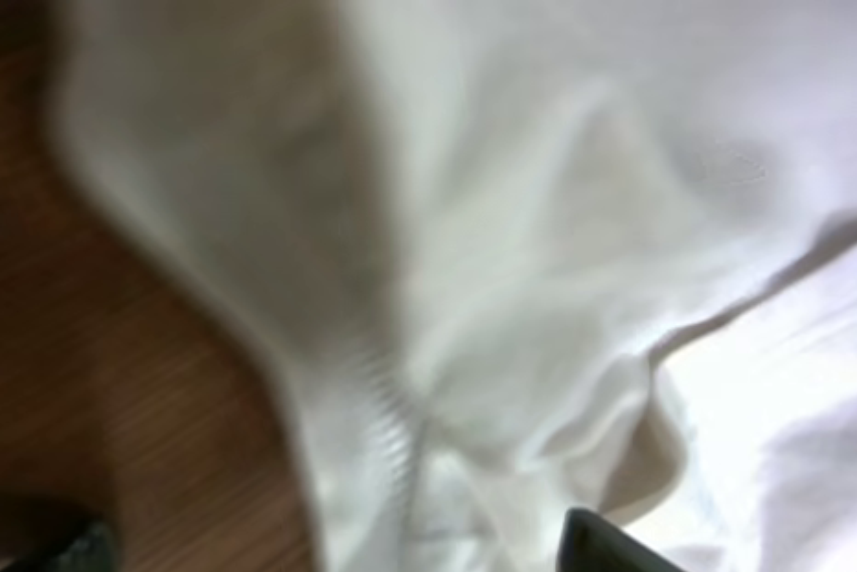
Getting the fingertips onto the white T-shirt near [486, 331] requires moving 3.0 cm right, 2.0 cm up and 3.6 cm forward.
